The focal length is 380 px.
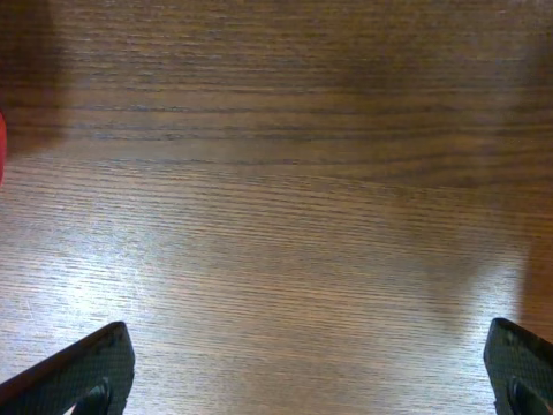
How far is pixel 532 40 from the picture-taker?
0.123m

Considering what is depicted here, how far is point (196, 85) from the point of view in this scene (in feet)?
0.482

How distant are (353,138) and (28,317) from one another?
189mm

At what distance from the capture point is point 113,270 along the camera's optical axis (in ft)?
0.609

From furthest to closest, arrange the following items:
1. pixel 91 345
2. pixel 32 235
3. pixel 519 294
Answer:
pixel 32 235 → pixel 519 294 → pixel 91 345

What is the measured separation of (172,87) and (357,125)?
0.240 ft

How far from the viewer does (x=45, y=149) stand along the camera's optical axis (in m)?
0.167

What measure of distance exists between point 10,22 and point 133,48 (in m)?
0.046

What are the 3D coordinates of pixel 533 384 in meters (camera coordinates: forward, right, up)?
(0.071, 0.053, -0.036)

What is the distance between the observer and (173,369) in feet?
0.675

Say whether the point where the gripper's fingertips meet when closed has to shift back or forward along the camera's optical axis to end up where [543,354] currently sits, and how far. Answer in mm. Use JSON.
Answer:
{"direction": "back", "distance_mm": 26}

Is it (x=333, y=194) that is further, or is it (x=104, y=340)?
(x=333, y=194)

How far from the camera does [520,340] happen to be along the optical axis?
0.076m

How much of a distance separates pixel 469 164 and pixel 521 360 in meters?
0.087

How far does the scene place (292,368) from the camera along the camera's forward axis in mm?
194

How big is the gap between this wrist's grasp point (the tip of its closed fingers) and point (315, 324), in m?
0.090

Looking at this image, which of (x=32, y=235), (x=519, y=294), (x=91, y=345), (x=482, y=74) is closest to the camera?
(x=91, y=345)

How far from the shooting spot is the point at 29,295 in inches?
7.82

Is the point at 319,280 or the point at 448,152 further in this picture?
the point at 319,280

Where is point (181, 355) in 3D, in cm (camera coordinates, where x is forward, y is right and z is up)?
(20.1, -4.9, -7.8)

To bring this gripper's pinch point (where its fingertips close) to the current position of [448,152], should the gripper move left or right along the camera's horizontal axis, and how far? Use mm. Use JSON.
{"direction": "right", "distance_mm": 60}

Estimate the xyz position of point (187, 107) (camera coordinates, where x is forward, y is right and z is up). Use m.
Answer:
(0.151, -0.035, 0.039)

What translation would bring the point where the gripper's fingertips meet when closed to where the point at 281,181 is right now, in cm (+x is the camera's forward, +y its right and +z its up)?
(6.1, -0.6, 4.5)

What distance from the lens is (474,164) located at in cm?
14.1

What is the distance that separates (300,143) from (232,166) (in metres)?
0.030

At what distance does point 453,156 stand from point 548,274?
0.238ft

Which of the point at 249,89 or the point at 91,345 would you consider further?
the point at 249,89
